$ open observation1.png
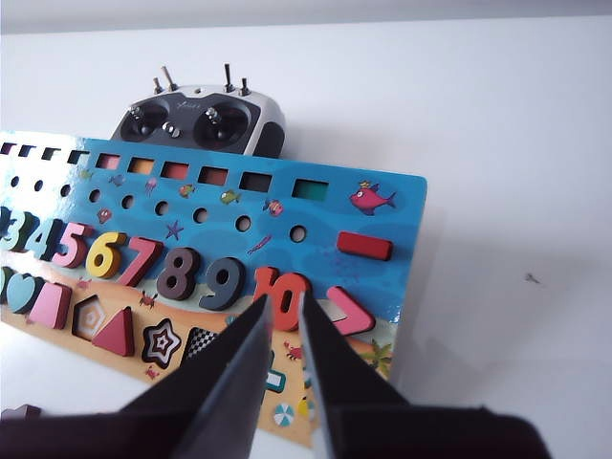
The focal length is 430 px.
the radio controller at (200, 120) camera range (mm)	380
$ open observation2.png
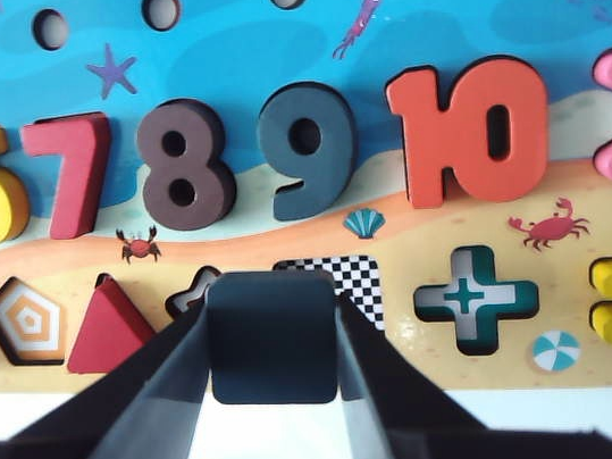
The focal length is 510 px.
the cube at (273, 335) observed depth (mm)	118
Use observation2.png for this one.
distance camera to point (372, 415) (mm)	69
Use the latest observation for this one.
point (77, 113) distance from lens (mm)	167
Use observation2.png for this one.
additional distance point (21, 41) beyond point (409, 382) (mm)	88
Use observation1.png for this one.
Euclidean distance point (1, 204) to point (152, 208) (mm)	171
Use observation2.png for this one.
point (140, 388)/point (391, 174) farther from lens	point (391, 174)
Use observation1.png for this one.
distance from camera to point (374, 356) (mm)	257
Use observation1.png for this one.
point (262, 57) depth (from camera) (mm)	508
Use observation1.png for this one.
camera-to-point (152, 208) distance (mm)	354
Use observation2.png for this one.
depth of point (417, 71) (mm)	138
